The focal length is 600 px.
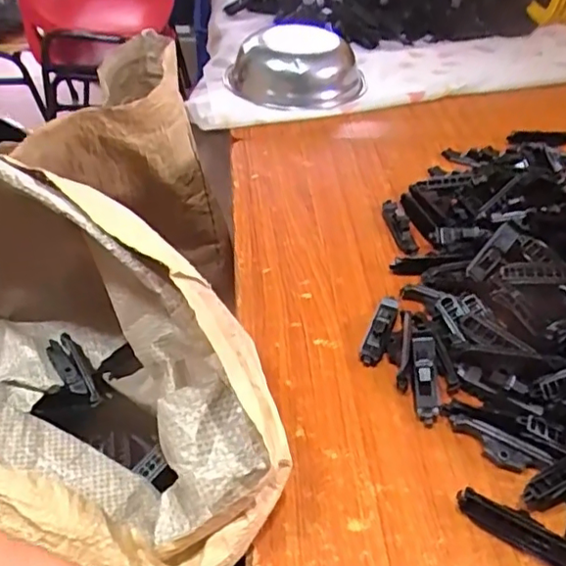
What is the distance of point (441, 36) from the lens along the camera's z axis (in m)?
0.987

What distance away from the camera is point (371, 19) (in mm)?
978

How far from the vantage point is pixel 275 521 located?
0.392 meters

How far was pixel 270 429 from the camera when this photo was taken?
358 mm

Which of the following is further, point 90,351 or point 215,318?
point 90,351

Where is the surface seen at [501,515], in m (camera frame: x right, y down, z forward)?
(0.143, 0.152, 0.392)

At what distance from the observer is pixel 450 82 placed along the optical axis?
825mm

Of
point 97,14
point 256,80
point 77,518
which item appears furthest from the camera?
point 97,14

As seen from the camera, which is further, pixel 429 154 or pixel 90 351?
pixel 429 154

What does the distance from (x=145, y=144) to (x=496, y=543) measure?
1.764ft

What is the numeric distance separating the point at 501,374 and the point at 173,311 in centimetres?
24.8

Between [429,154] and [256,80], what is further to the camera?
[256,80]

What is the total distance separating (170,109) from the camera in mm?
687

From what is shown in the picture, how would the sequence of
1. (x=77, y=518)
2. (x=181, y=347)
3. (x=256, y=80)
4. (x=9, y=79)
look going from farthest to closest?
(x=9, y=79), (x=256, y=80), (x=181, y=347), (x=77, y=518)

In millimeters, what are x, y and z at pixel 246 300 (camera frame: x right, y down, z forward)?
(-33, 15, 539)

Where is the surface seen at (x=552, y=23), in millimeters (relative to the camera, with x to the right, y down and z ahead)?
(451, -433, 1003)

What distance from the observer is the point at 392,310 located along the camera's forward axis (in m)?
0.524

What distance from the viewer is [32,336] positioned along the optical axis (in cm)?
58.4

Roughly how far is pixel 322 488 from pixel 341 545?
1.58 inches

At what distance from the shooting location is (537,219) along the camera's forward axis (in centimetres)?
56.7

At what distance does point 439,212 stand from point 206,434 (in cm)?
35.5

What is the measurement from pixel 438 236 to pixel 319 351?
0.180 metres

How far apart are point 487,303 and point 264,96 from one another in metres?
0.449
